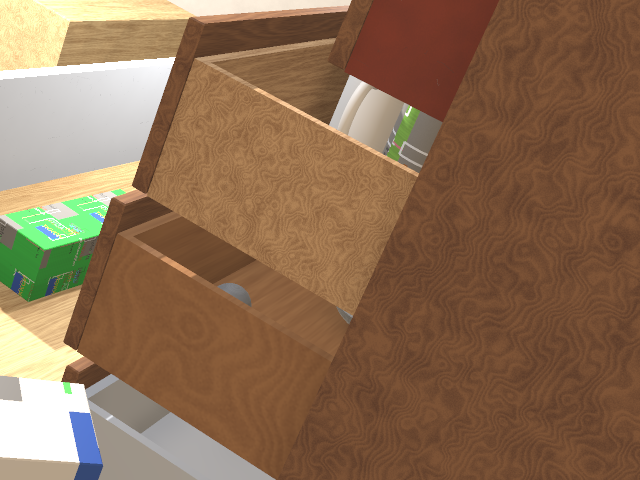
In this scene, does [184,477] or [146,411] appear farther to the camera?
[146,411]

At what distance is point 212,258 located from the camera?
88.1 cm

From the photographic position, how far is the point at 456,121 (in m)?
0.58

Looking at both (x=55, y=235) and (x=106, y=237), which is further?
(x=55, y=235)

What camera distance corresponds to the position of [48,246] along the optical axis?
104.3 centimetres

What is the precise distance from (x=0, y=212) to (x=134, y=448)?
54.6 cm

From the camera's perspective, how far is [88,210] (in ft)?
3.77

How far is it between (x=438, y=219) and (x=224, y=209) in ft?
0.50

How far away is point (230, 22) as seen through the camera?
676 mm

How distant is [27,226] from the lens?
3.488 ft

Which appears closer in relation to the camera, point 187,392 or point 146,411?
point 187,392

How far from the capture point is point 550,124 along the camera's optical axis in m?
0.56

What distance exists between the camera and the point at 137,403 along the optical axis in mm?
870

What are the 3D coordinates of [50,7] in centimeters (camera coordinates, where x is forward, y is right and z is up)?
(285.2, -75.0, 64.7)

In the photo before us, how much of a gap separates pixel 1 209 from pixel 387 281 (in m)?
0.73

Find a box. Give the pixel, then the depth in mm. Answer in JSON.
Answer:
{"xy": [51, 245], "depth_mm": 1048}

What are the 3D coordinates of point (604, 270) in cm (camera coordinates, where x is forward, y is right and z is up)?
(56.4, 15.6, -1.7)

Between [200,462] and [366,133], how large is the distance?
326 millimetres
